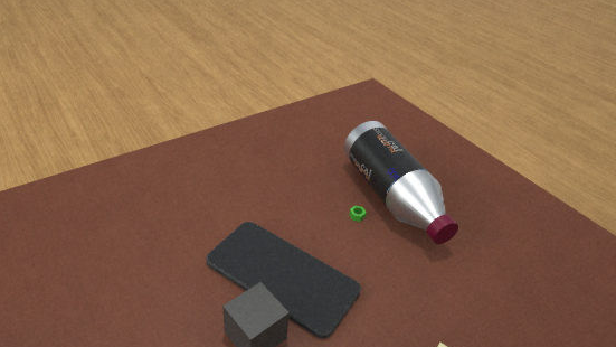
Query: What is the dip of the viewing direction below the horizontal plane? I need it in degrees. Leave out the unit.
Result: 40
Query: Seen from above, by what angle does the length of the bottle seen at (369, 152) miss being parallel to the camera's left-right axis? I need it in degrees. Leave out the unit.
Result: 66
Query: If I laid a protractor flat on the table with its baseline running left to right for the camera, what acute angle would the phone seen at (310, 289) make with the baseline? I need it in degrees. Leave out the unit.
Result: 34
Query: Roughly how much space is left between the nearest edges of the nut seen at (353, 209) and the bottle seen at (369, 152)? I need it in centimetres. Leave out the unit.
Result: 2.2
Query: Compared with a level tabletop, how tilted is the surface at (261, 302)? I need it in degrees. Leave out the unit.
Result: 0
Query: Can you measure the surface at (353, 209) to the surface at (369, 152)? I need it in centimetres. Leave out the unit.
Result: 7.0
